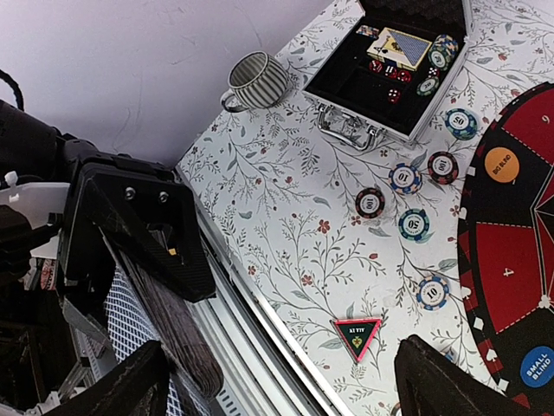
Of the triangle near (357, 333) and the striped grey mug, how many sit further right in the photo than the striped grey mug: one or none?
(A) none
(B) one
B
Making a two-panel strip of the striped grey mug and the triangle arranged as they are in the photo, which panel goes on the right, the triangle or the striped grey mug?
(A) the triangle
(B) the striped grey mug
A
Discarding the one that sits higher in the picture, which of the triangle or the striped grey mug is kept?
(A) the striped grey mug
(B) the triangle
B
